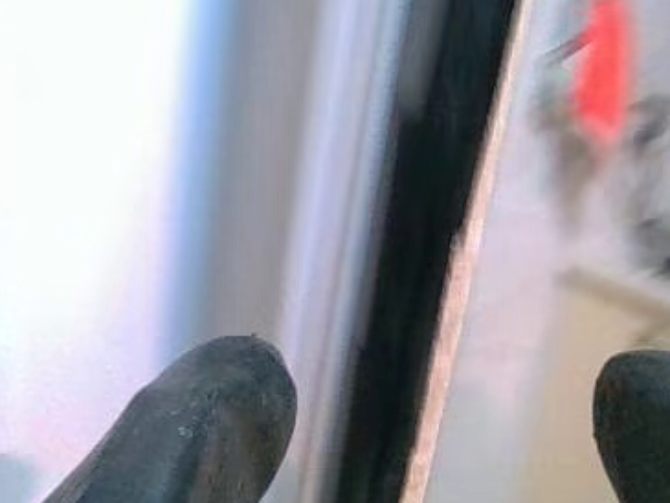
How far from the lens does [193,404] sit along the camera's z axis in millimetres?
75

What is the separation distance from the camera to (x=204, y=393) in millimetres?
78

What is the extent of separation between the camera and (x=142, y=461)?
0.07 metres

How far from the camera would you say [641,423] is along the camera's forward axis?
8.8 cm

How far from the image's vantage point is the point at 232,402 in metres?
0.08

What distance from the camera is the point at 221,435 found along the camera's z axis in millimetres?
73

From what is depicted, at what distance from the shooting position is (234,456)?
0.08m
